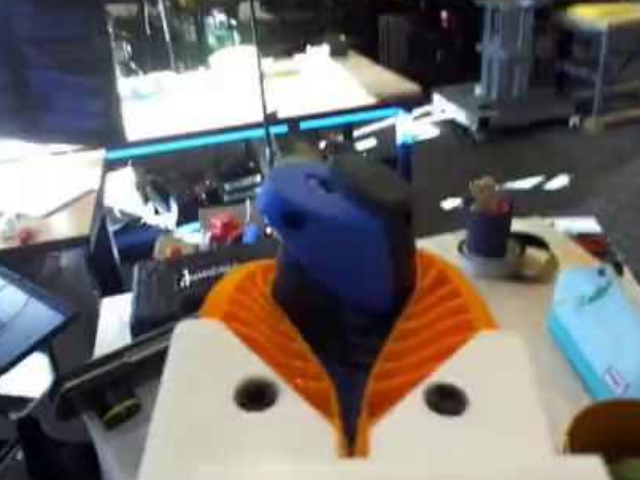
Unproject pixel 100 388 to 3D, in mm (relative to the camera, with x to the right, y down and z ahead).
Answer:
(-111, 75, 296)

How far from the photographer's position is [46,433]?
0.315 metres

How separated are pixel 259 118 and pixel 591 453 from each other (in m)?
1.865

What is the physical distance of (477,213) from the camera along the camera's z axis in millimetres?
881

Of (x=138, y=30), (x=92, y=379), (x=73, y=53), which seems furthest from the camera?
(x=138, y=30)

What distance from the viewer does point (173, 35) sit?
4.011m

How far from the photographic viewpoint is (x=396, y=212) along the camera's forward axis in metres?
0.161

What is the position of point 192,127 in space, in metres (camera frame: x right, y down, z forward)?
(-0.467, -0.413, 2.152)

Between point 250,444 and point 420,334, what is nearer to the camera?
point 250,444

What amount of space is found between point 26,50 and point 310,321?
1515 millimetres

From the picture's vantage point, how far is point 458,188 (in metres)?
3.338

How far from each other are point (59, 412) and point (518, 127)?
14.096 ft

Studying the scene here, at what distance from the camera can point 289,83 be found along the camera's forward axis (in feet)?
8.712

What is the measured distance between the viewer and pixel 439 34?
469.4cm

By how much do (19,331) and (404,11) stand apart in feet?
14.694

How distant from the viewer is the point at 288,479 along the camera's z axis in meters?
0.102

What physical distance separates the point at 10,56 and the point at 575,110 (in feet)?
12.778

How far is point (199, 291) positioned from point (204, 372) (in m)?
0.779

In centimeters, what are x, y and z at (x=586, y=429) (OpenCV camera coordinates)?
(24.1, 17.2, 51.9)

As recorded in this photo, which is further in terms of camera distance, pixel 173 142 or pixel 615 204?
pixel 615 204

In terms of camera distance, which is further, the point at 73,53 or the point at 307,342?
the point at 73,53

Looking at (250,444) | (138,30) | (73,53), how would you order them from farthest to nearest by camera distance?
(138,30)
(73,53)
(250,444)

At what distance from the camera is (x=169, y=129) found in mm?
2153
